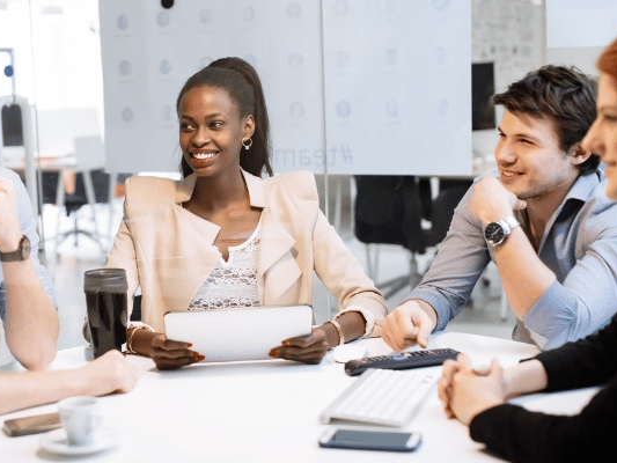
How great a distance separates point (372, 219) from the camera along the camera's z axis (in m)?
3.50

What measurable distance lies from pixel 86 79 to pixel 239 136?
0.42 meters

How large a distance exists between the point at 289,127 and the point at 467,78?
809 millimetres

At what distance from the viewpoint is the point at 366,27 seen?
10.5ft

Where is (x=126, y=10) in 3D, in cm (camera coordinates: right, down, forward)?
(-48, -59, 226)

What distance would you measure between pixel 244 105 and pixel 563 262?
89 cm

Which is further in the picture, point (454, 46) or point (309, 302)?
point (454, 46)

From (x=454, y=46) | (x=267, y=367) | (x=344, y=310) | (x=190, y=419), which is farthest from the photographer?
(x=454, y=46)

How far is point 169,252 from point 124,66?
0.51 meters

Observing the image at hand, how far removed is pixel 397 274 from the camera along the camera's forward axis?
3692 mm

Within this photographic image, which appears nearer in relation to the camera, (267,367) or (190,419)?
(190,419)

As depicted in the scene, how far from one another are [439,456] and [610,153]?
487mm

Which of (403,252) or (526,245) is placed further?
(403,252)

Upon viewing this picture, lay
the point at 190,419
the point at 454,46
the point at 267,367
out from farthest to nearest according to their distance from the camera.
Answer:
the point at 454,46, the point at 267,367, the point at 190,419

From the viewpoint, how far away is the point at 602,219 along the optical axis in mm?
2041

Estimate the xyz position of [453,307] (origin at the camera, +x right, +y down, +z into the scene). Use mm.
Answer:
(364, 192, 2232)

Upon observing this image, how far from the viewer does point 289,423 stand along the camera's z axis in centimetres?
139

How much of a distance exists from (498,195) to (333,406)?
82 centimetres

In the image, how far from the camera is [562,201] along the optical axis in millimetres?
2145

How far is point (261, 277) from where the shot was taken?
2199 millimetres

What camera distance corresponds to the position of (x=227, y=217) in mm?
2244

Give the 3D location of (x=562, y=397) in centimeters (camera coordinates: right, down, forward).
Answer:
(43, 28, 151)

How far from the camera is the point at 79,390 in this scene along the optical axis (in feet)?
4.91
